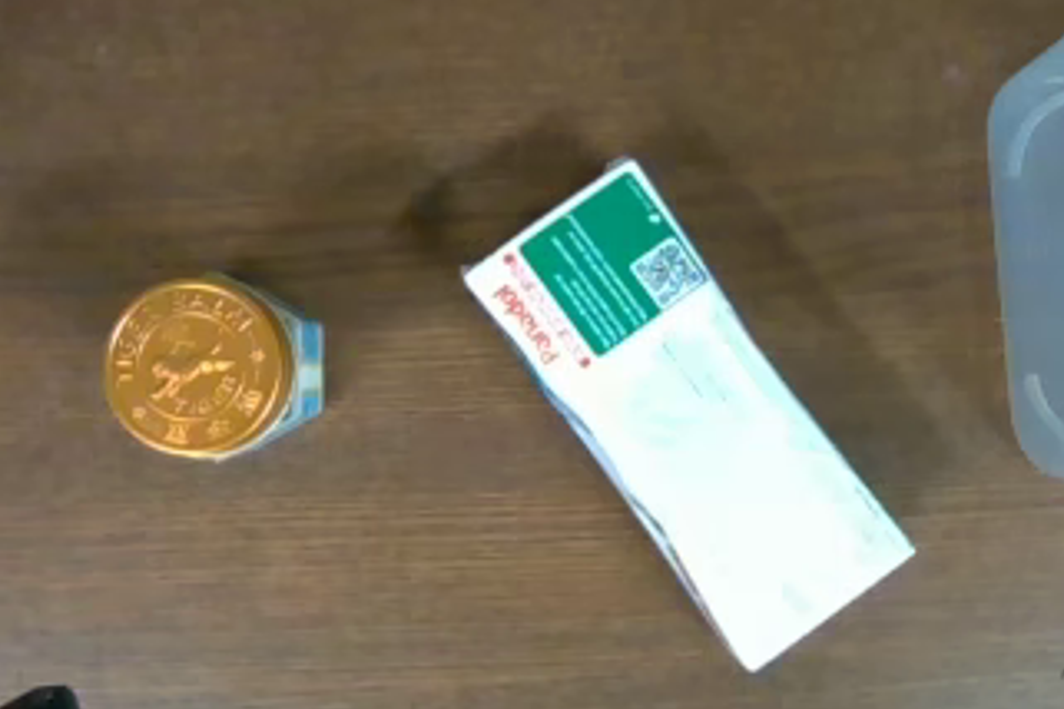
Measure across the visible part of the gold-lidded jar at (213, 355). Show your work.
Real span ≈ 4.0 cm
Opposite edges: (213, 276), (213, 458)
Apparent span = 458 − 276 = 182 px
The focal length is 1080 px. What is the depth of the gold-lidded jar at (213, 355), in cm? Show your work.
Distance = focal length × real span / apparent span = 1080 × 4.0 / 182 = 23.7 cm
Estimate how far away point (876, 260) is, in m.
0.298
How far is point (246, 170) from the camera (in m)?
0.286
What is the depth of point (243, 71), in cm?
28.7
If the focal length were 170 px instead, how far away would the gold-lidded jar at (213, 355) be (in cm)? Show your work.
Distance = focal length × real span / apparent span = 170 × 4.0 / 182 = 3.7 cm
